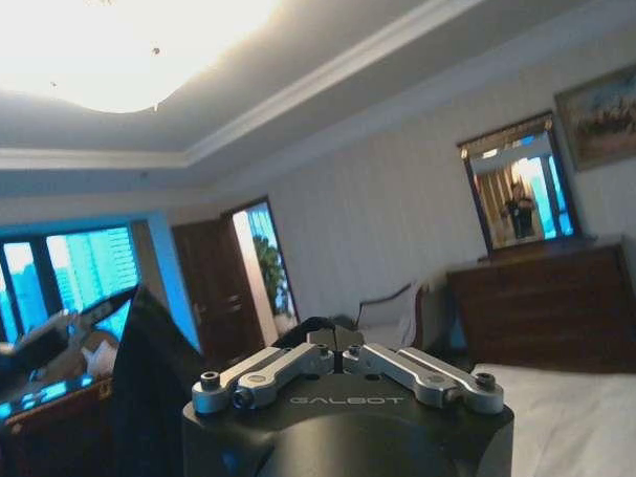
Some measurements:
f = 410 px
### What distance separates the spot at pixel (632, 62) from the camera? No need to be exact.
I'd say 2.75 m.

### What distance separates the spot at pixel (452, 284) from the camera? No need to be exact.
I'd say 3.21 m.

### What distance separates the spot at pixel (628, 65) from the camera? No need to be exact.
I'd say 2.76 m.

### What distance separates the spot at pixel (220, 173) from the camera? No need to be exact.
I'd say 4.81 m.

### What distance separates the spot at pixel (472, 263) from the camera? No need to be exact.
I'd say 3.34 m.

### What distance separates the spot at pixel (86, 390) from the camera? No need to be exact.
I'd say 2.75 m.

